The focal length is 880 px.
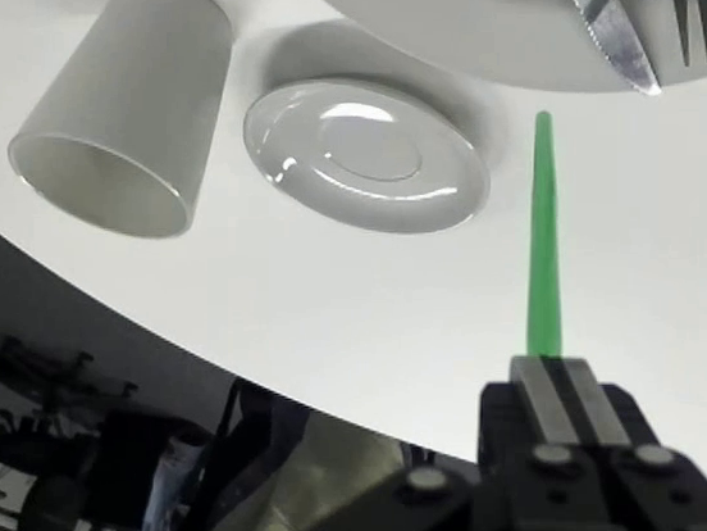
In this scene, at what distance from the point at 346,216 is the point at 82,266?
1.151 feet

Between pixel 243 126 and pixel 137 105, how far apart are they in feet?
0.340

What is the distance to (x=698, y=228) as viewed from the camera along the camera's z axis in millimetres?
501

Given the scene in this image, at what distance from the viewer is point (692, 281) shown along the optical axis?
55.3 cm

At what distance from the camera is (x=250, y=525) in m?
1.730

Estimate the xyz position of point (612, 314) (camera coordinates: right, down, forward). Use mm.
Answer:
(185, 36, 620)

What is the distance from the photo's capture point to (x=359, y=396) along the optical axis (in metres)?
0.931

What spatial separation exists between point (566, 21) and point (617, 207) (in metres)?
0.166

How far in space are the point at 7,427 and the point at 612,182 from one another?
12.141 feet

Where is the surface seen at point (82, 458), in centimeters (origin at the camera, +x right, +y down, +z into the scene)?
(-116.2, 83.2, 376.8)

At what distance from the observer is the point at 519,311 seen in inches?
25.83

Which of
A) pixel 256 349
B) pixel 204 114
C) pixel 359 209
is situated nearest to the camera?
pixel 204 114

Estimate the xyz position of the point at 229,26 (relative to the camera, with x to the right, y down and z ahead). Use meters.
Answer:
(-0.063, -0.121, 0.456)

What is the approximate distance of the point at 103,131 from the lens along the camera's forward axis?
1.263 ft

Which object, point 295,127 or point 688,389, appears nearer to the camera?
point 295,127

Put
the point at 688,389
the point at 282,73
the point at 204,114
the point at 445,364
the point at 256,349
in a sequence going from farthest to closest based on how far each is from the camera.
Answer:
1. the point at 256,349
2. the point at 445,364
3. the point at 688,389
4. the point at 282,73
5. the point at 204,114

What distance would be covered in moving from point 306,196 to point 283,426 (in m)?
1.368

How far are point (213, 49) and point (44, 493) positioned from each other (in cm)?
352.0

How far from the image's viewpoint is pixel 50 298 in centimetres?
325.7

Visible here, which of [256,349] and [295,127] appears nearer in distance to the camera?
[295,127]

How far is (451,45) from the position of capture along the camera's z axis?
38.7cm

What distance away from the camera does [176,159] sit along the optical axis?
1.318 ft
